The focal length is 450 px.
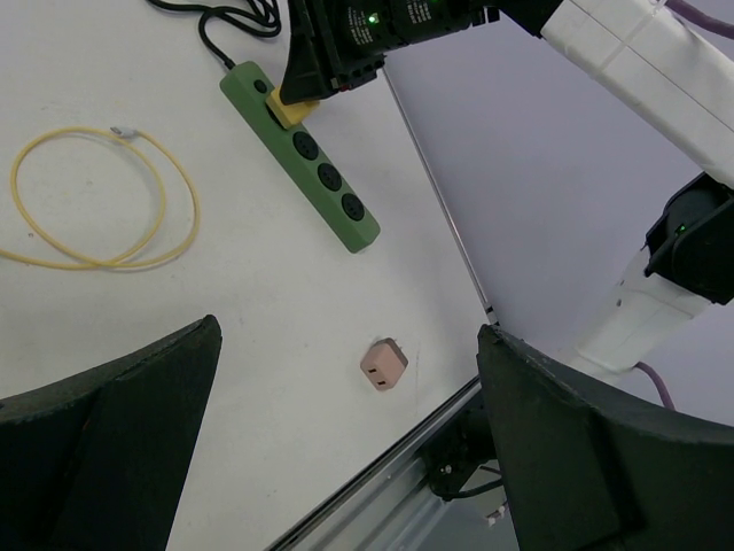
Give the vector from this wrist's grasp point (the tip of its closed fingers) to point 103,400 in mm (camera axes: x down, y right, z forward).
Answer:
(5, -44, -65)

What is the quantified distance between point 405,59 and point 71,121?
0.655 meters

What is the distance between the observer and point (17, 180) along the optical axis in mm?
315

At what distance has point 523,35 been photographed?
719 mm

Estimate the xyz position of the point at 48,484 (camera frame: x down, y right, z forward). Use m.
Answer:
(0.033, -0.050, 0.070)

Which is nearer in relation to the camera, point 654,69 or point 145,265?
point 654,69

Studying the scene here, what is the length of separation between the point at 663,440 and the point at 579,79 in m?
0.764

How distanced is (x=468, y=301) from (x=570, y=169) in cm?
26.7

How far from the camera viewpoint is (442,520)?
509mm

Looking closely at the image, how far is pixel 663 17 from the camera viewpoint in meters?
0.289

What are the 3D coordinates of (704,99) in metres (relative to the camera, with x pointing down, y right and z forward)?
(-0.120, 0.228, 0.299)

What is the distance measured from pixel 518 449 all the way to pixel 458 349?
1.851 ft

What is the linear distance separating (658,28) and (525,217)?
0.497 m

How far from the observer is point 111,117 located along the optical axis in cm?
38.5

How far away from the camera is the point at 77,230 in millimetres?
333

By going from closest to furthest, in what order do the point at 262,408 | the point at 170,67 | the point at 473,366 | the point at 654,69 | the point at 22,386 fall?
the point at 22,386 < the point at 654,69 < the point at 262,408 < the point at 170,67 < the point at 473,366

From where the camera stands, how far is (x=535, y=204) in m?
0.762

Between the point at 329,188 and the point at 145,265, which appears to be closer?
the point at 145,265

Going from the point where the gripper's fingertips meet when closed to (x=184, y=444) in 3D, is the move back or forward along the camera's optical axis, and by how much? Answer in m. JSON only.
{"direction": "back", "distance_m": 0.028}

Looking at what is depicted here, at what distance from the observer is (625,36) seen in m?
0.298

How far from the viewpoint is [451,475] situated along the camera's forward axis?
1.737 feet

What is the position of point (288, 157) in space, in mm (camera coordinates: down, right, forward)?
(-137, -87, 510)

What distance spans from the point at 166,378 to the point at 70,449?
36 millimetres

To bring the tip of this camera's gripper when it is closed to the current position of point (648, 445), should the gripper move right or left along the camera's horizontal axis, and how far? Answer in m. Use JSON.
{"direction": "right", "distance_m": 0.044}

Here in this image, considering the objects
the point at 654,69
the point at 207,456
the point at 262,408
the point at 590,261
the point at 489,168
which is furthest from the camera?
the point at 489,168

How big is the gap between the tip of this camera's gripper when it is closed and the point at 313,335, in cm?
32.4

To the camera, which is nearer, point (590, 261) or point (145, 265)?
point (145, 265)
